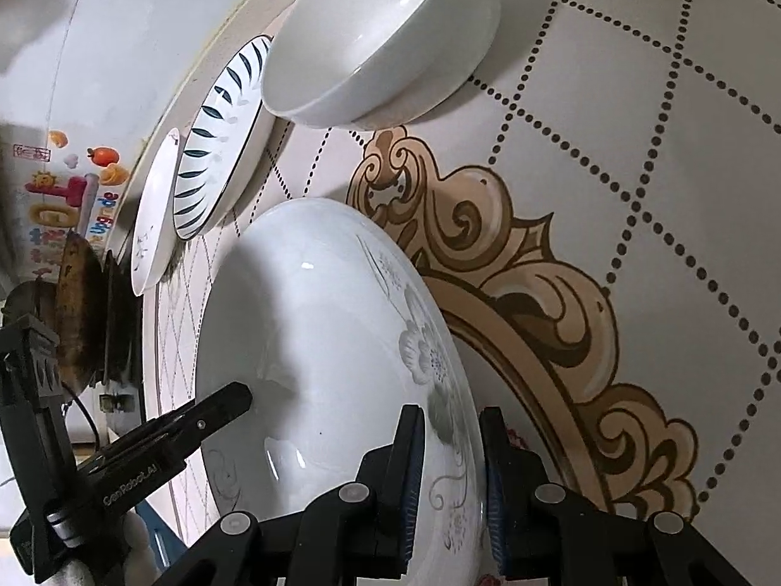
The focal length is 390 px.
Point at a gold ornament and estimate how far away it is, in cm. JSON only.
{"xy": [532, 294], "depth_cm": 12.5}
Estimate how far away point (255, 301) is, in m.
0.192
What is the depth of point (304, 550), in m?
0.061
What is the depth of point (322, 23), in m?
0.148
